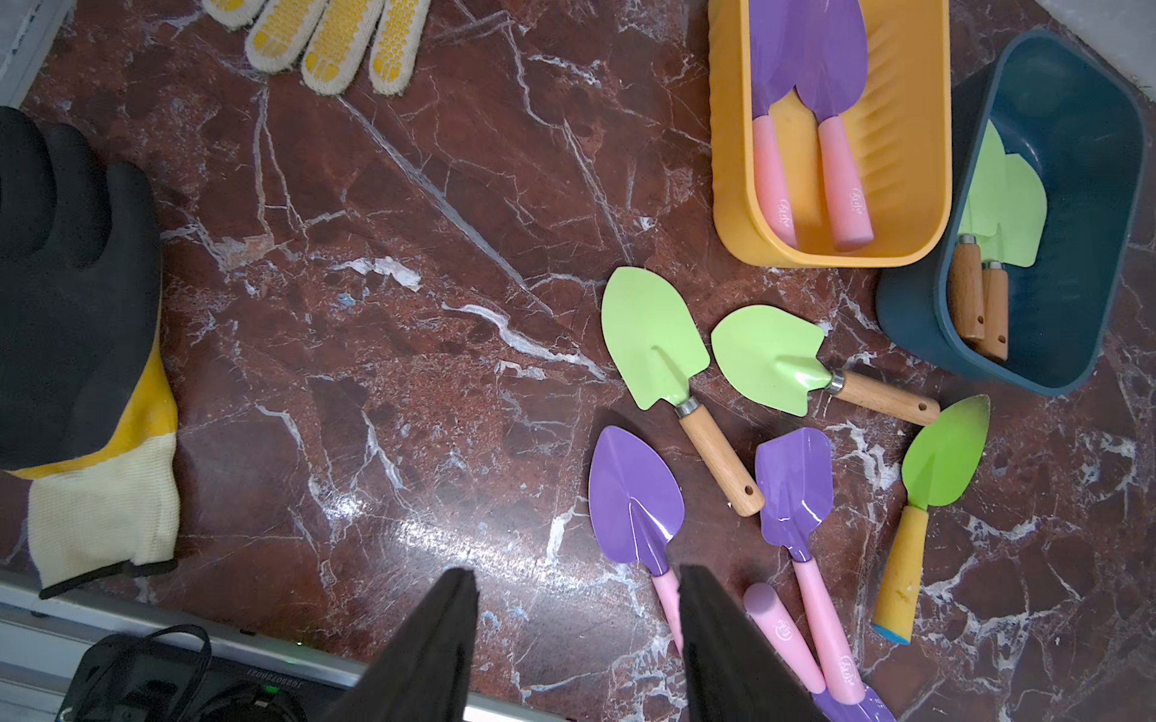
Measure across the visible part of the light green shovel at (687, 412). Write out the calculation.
Physical size ≈ 18.3 cm
Opposite edges: (619, 268), (730, 504)
Apparent size = sqrt((730 - 619)^2 + (504 - 268)^2) = 261 px
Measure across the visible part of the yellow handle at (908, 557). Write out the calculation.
Physical size ≈ 10.3 cm
Opposite edges: (888, 639), (921, 510)
Apparent size = sqrt((921 - 888)^2 + (639 - 510)^2) = 133 px
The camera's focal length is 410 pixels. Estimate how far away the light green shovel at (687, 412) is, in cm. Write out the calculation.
Distance = focal length * physical size / apparent size = 410 * 18.3 / 261 = 28.7 cm
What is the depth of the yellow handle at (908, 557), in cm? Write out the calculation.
Distance = focal length * physical size / apparent size = 410 * 10.3 / 133 = 31.8 cm
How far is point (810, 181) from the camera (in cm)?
33.5
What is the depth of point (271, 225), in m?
0.258
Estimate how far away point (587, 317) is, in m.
0.300
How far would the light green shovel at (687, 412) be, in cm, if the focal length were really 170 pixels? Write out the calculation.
Distance = focal length * physical size / apparent size = 170 * 18.3 / 261 = 11.9 cm
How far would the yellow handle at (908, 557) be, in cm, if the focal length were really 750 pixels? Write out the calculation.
Distance = focal length * physical size / apparent size = 750 * 10.3 / 133 = 58.1 cm
